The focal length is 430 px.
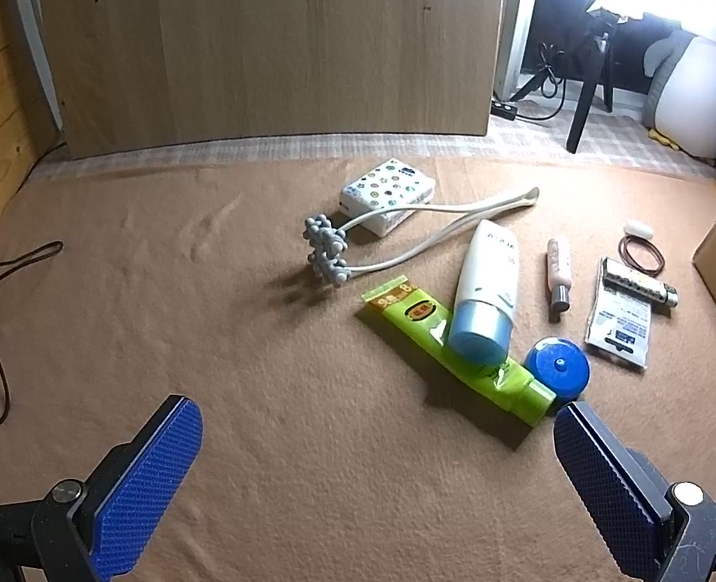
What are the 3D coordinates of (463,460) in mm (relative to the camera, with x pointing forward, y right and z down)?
(261, 69, 113)

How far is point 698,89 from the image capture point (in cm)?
40.2

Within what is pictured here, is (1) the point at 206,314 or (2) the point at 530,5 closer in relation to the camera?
(1) the point at 206,314

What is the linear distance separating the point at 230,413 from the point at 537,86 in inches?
21.86

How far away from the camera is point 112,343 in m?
0.317

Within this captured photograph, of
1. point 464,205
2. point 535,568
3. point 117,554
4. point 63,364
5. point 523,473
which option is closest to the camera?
point 117,554

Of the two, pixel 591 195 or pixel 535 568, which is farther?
pixel 591 195

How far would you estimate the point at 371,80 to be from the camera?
0.460 meters

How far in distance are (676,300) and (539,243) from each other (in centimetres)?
14.8

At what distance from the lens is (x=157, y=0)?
0.395 m

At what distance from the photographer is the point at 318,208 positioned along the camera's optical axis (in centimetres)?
40.7

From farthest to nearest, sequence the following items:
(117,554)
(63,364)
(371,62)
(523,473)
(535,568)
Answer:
(371,62) > (63,364) > (523,473) > (535,568) > (117,554)

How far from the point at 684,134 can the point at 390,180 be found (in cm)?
46.6

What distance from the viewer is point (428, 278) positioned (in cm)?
35.4

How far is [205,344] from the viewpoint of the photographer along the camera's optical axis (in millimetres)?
317

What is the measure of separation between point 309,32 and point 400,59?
11.2 centimetres

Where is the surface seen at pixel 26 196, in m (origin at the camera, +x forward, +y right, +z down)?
(0.445, -0.460, -0.123)

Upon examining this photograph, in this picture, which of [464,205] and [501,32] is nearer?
[464,205]

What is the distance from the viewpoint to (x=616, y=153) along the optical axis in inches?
18.70

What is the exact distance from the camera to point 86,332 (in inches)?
12.70

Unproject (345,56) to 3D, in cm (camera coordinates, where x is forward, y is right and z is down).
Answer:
(44.3, -1.7, -27.2)

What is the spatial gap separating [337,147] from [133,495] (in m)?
0.451

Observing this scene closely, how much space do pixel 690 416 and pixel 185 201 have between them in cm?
52.1
